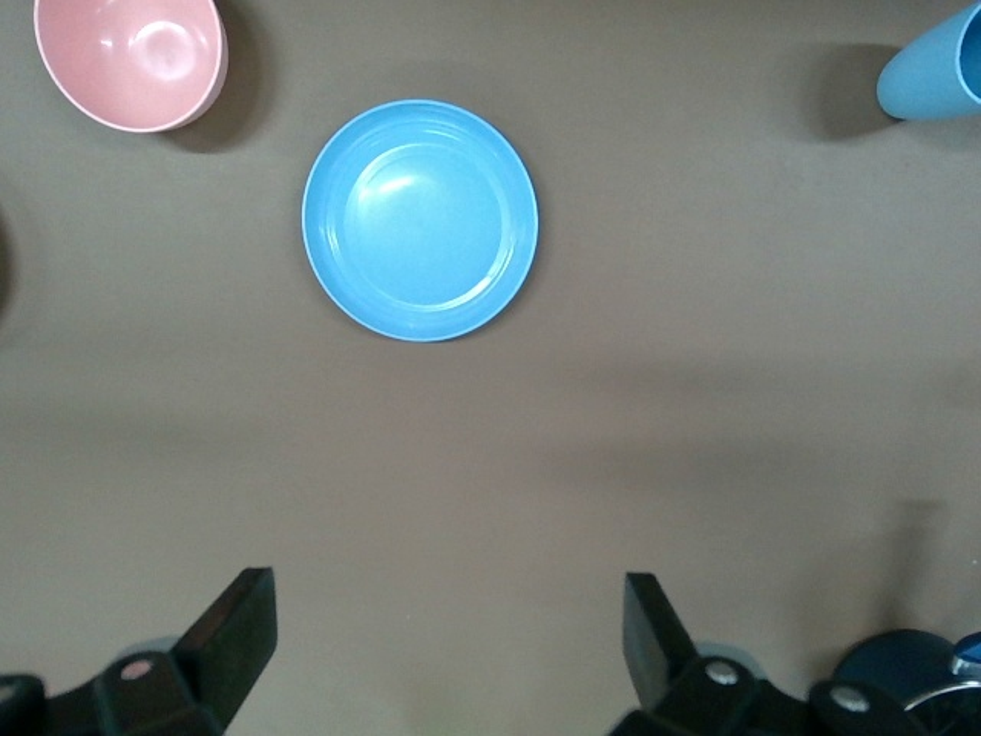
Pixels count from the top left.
Query: I want to know the distance between the gripper fingertips and the blue plate @ (420, 213).
Result: 409mm.
